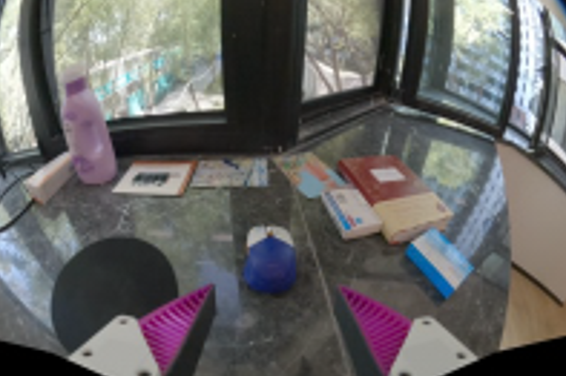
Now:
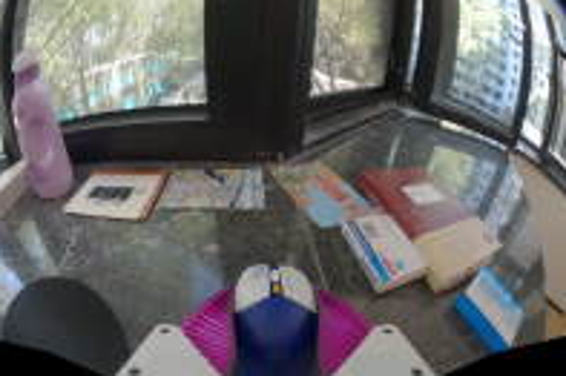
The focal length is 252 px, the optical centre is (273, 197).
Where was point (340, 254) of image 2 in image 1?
[319, 214]
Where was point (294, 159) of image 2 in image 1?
[291, 151]
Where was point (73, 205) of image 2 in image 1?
[121, 187]
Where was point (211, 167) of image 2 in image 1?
[228, 158]
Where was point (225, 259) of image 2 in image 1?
[241, 218]
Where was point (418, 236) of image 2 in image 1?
[376, 203]
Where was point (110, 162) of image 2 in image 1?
[145, 155]
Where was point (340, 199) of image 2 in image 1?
[323, 179]
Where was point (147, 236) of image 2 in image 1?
[185, 206]
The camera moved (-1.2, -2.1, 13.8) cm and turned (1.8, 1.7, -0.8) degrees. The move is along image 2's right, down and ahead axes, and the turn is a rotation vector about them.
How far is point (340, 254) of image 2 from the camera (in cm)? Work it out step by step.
In image 1: (319, 214)
Lens distortion: small
Without the rotation = (319, 214) rotated by (-1.8, -1.7, 0.8) degrees = (311, 222)
Parallax in y = 222 - 254 = -32 px
Pixels from centre = 222 - 197 = 25 px
Depth = (focal length · move down - pixels from centre · move ahead) / parallax = (252 · (-2.1) - 25 · 13.8) / (-32) = (-529.2 - 345) / (-32) = -874.2 / (-32) = 27.3 cm
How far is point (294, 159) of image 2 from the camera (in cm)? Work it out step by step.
In image 1: (291, 151)
Lens distortion: small
Without the rotation = (291, 151) rotated by (-1.8, -1.7, 0.8) degrees = (284, 159)
Parallax in x = 284 - 294 = -10 px
Pixels from centre = 284 - 273 = 11 px
Depth = (focal length · move right - pixels from centre · move ahead) / parallax = (252 · (-1.2) - 11 · 13.8) / (-10) = (-302.4 - 151.8) / (-10) = -454.2 / (-10) = 45.4 cm
